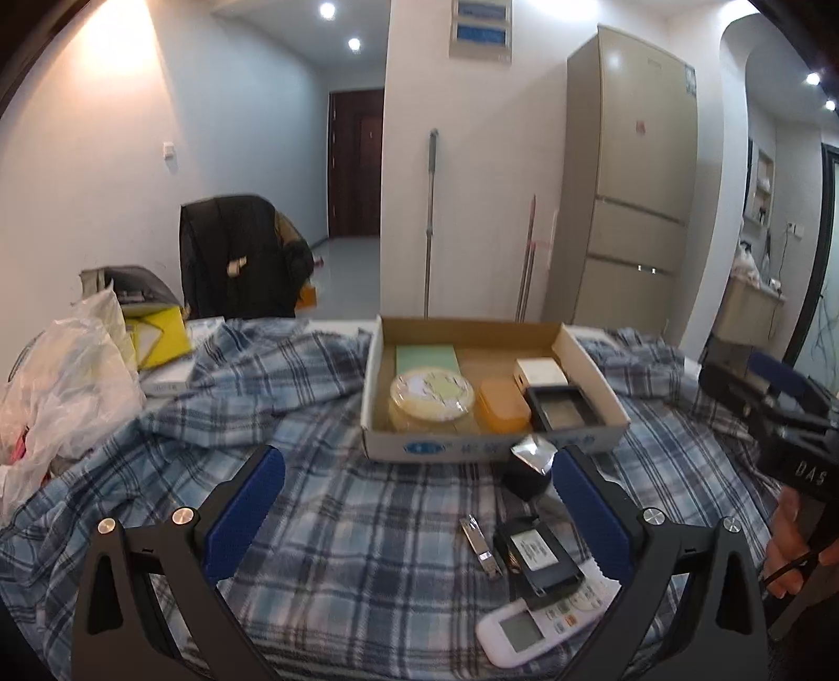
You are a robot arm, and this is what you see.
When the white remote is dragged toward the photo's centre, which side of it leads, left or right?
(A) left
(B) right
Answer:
(A)
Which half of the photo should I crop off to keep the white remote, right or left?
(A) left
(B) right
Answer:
(A)
